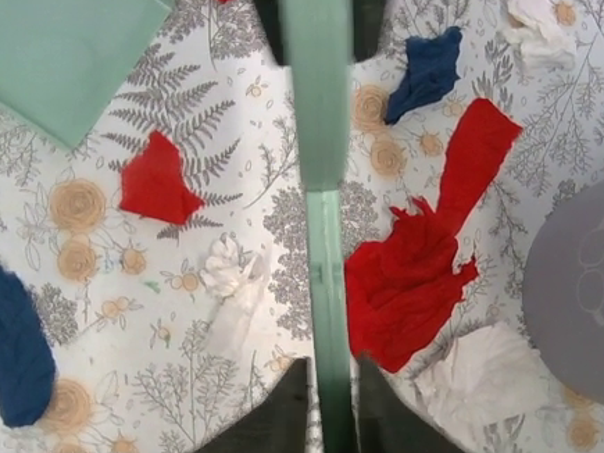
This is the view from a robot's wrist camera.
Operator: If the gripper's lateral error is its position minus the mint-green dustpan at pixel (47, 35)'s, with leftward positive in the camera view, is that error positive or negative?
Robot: Negative.
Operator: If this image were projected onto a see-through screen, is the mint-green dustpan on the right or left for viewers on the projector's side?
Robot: Left.
